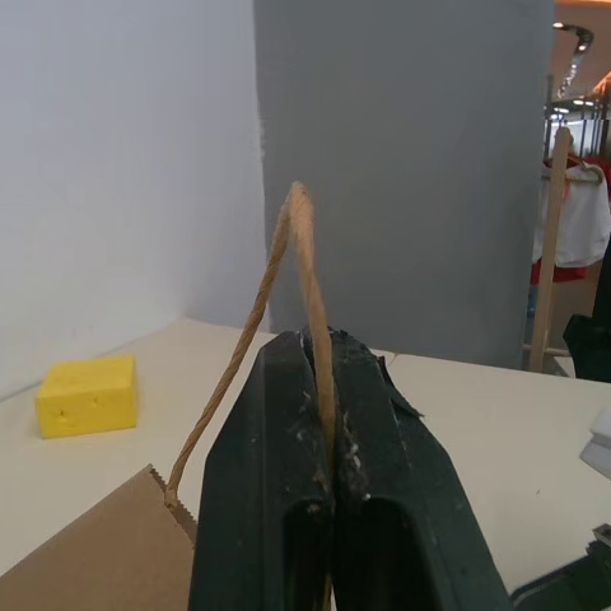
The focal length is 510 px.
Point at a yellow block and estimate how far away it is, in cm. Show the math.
Pixel: (85, 395)
Opposite edges: (36, 403), (135, 390)
Apparent span = √((135 - 36)² + (403 - 390)²) = 100 px
Real span ≈ 9.9 cm
Distance = focal length · real span / apparent span = 510 · 9.9 / 100 = 50.5 cm
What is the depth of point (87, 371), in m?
0.564
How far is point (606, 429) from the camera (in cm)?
19.9
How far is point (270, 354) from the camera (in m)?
0.076
